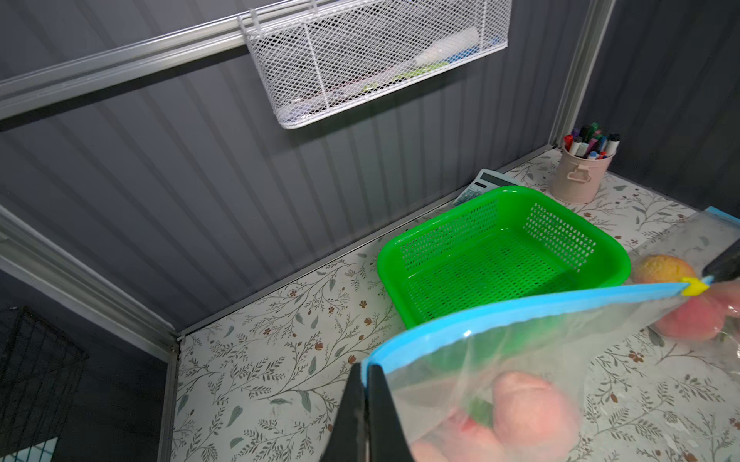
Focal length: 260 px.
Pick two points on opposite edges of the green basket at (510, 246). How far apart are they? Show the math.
Real size: about 39.2 cm
Edges: (378, 273), (597, 228)
Size in pixels = sqrt((597 - 378)^2 + (273 - 228)^2) = 224 px
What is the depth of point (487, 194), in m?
0.56
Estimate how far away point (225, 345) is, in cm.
55.2
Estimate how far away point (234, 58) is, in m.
0.38
